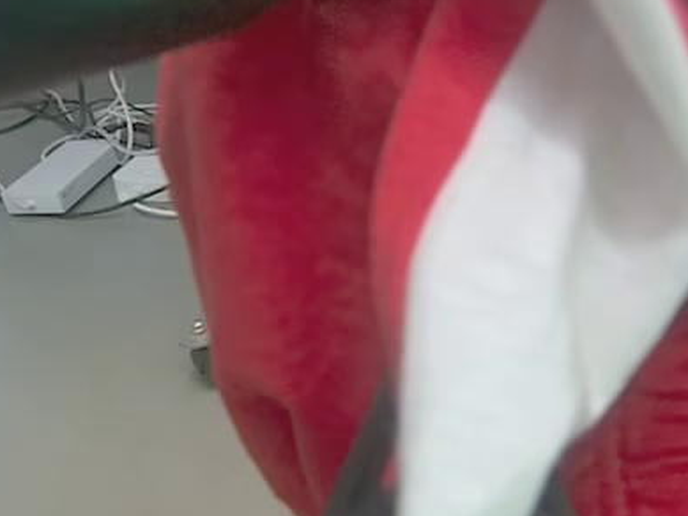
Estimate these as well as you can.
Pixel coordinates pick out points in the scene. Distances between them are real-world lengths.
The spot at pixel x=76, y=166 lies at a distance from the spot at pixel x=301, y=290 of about 129 centimetres.
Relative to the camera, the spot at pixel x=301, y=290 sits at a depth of 11 centimetres.
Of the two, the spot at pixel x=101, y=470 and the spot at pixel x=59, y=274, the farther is the spot at pixel x=59, y=274.
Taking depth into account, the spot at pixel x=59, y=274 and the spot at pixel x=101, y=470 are 38 centimetres apart.
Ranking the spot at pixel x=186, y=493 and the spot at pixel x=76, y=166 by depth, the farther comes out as the spot at pixel x=76, y=166.
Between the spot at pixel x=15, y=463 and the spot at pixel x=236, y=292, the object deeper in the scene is the spot at pixel x=15, y=463.
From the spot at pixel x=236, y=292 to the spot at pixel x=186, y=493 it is 70 centimetres.
